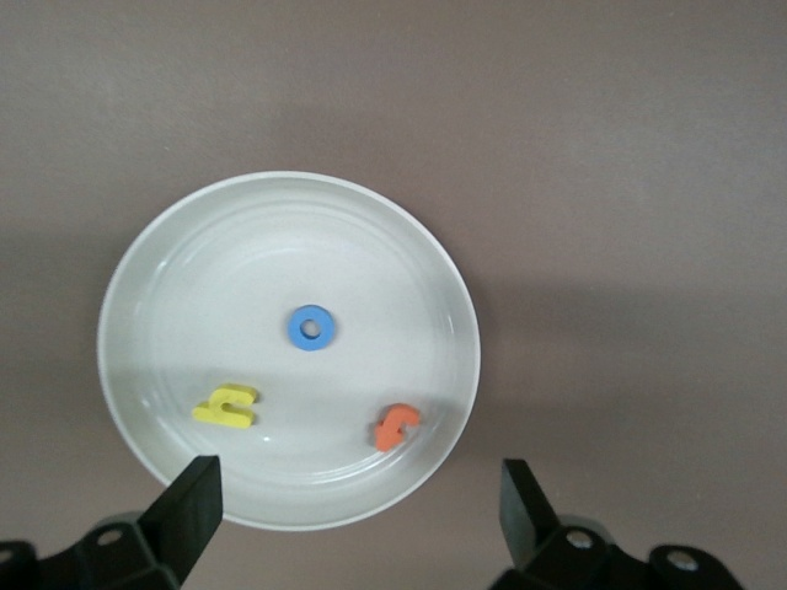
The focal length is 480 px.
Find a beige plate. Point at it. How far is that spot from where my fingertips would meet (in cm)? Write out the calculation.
Where the fingertips would meet: pixel (365, 470), depth: about 16.4 cm
Beige plate: pixel (148, 245), depth: about 23.6 cm
Ahead = object depth - fingertip depth = 23.6 - 16.4 = 7.2 cm
Right of the fingertips: about -11.3 cm
Down from the fingertips: about -8.6 cm
Straight-line distance = sqrt(ahead^2 + right^2 + down^2) = sqrt(7.2^2 + (-11.3)^2 + (-8.6)^2) = 15.9 cm
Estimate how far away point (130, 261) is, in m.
0.234
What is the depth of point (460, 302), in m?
0.250
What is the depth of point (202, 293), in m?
0.259
